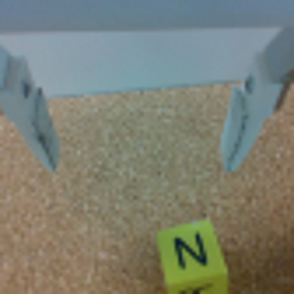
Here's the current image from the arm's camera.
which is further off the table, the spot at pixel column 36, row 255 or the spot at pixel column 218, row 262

The spot at pixel column 218, row 262.

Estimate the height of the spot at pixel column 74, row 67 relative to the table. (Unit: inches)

1.1 inches.

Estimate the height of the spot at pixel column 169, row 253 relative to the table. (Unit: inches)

1.4 inches.

